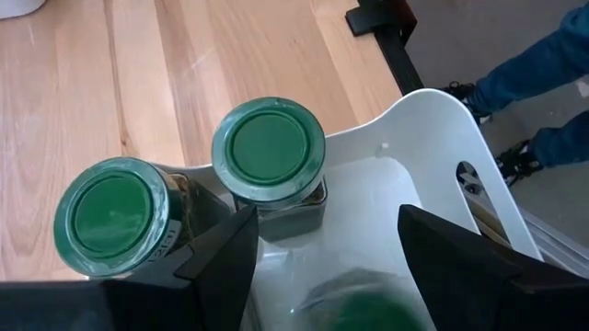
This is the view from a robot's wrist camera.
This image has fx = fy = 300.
- If I tell a helper to swap the green-lidded jar at [135, 210] with the lid at [269, 141], in which direction would they carry the lid at [269, 141] across the image, right or left?
- left
- Reading the picture like a line of English text, which of the green-lidded jar at [135, 210] or the lid at [269, 141] would you reach first?
- the green-lidded jar
